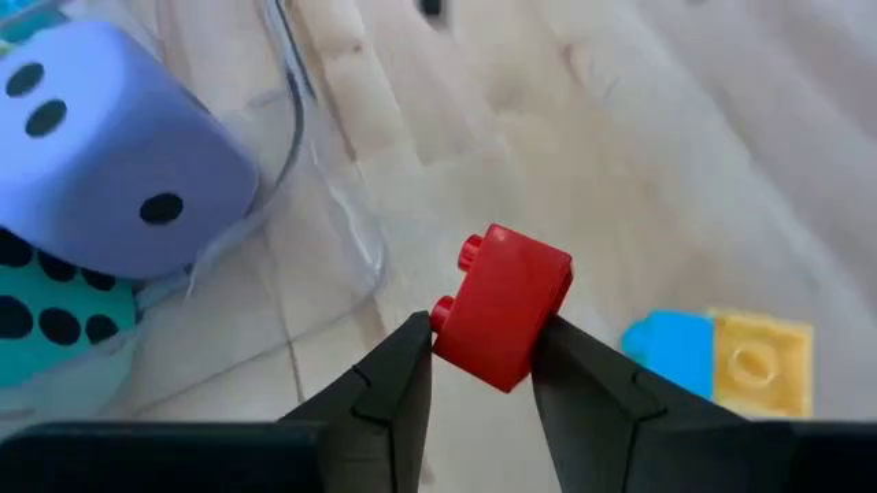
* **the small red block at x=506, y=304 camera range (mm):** 94
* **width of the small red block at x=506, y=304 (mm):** 19
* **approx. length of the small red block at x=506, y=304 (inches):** 1.2
